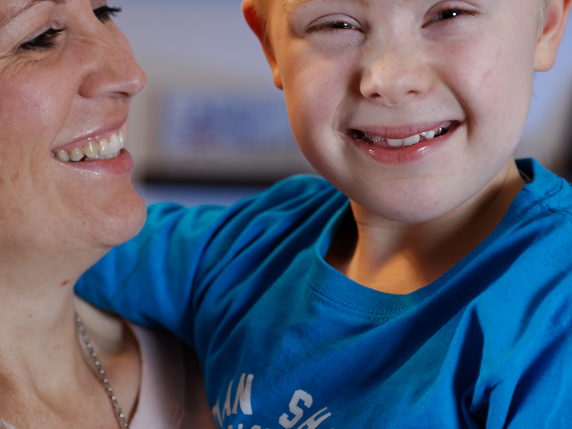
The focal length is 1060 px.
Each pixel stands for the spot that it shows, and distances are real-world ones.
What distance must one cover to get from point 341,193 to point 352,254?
0.42ft

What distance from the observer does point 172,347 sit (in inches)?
58.3

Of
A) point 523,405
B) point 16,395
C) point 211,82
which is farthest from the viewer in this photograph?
point 211,82

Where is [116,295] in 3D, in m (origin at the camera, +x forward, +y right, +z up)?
(1.46, -0.24, -0.11)

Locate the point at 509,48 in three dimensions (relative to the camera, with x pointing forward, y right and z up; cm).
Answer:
(112, 23, 17)

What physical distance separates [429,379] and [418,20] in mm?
362

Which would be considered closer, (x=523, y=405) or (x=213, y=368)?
(x=523, y=405)

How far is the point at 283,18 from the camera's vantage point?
1.15m

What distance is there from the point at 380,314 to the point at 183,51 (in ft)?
7.60

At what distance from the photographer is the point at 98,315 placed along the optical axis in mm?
1501

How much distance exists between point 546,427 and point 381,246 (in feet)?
1.06

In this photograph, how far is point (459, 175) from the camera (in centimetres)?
114

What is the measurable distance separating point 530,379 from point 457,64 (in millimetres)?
317

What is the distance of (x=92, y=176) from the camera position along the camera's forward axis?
1.22 m

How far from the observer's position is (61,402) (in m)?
1.31

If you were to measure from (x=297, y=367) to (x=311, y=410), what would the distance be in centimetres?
5

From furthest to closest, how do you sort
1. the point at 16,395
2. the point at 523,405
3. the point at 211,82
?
the point at 211,82 > the point at 16,395 > the point at 523,405

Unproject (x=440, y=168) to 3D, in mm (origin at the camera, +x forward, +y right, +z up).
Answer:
(1131, 159, 49)

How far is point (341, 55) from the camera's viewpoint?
1.13 m

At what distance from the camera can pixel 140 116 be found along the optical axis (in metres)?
3.39

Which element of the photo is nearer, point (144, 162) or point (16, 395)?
point (16, 395)

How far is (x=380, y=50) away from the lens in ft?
3.62

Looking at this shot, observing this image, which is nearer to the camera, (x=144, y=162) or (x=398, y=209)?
(x=398, y=209)
